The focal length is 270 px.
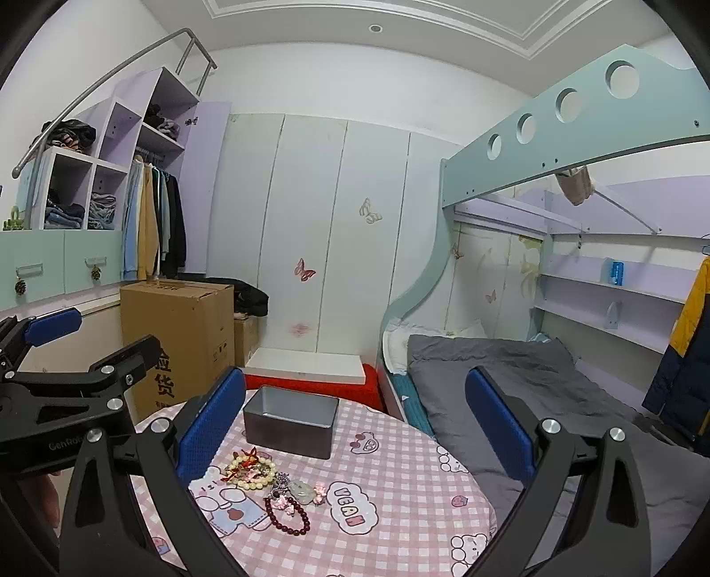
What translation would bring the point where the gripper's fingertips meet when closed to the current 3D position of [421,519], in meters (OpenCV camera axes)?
(0.085, 0.255, 0.120)

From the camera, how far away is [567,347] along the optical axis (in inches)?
53.50

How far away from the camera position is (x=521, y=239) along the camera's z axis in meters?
1.61

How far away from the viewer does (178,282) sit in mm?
1076

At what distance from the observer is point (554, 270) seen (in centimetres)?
152.7

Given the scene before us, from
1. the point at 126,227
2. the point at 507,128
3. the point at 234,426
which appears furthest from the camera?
the point at 126,227

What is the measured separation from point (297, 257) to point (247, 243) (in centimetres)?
31.6

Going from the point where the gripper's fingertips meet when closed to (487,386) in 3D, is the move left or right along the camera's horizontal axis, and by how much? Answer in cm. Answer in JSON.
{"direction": "right", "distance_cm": 4.7}

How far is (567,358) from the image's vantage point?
1251mm

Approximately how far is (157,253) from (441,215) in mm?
1575

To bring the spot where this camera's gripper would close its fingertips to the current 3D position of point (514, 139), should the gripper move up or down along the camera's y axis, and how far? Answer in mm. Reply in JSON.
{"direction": "up", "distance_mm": 582}

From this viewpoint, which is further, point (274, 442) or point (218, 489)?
point (274, 442)

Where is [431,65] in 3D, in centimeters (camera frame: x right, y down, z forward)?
(55.1, -160.5, 142.7)

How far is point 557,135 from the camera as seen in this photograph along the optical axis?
1.783 feet

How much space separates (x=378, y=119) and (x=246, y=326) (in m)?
1.43

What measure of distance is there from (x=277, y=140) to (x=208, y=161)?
17.20 inches

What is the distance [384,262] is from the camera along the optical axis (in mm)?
1584

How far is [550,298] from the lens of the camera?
1546 millimetres

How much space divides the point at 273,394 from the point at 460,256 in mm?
1453

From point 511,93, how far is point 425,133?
970 millimetres

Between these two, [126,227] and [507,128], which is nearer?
[507,128]

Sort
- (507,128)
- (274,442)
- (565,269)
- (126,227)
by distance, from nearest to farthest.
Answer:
(274,442) → (507,128) → (126,227) → (565,269)

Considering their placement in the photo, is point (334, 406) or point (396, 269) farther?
point (396, 269)

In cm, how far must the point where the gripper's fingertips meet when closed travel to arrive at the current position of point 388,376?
130.3

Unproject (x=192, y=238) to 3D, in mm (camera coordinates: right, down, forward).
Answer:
(-946, -302, 1395)

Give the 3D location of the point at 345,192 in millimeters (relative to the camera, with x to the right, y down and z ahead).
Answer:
(-53, -555, 1511)

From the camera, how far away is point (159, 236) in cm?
112.1
